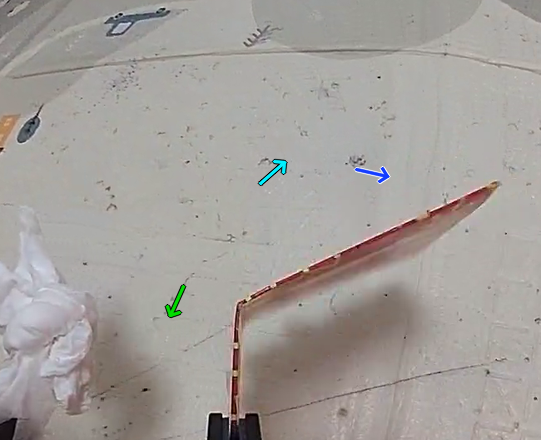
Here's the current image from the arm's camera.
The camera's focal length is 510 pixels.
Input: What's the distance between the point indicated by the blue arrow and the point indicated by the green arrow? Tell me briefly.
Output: Straight line: 149 mm.
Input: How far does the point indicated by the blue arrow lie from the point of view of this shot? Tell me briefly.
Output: Depth: 296 mm.
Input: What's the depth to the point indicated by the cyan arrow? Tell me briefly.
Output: The depth is 321 mm.
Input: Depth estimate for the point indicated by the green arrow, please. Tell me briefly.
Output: It's roughly 281 mm from the lens.
